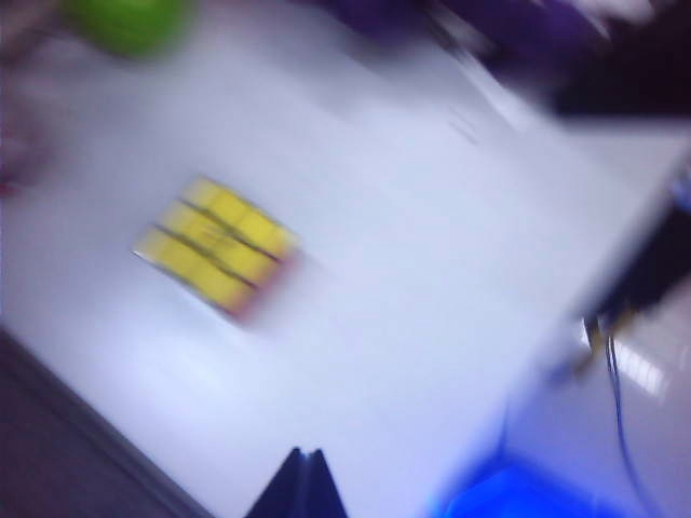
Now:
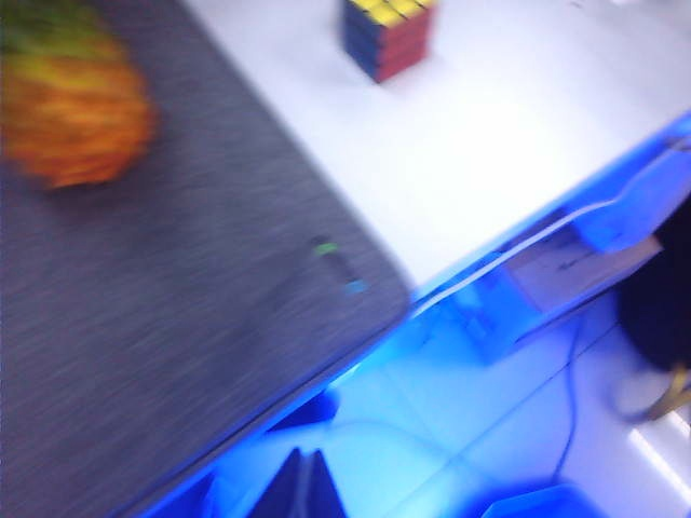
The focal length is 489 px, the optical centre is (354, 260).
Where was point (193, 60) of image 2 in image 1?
out of view
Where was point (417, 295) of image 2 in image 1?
out of view
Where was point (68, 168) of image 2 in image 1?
out of view
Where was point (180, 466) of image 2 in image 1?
out of view
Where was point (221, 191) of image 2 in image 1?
out of view
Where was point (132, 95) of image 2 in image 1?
out of view
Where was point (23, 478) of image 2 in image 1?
out of view
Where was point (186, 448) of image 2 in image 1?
out of view
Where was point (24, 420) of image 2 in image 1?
out of view
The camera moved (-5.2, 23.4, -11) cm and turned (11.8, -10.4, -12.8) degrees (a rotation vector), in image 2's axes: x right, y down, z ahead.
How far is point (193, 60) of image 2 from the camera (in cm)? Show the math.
Same point in image 1: out of view, so can't triangulate
Depth ≈ 40.4 cm
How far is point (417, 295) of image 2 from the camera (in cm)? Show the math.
Same point in image 1: out of view, so can't triangulate
Depth ≈ 33.6 cm
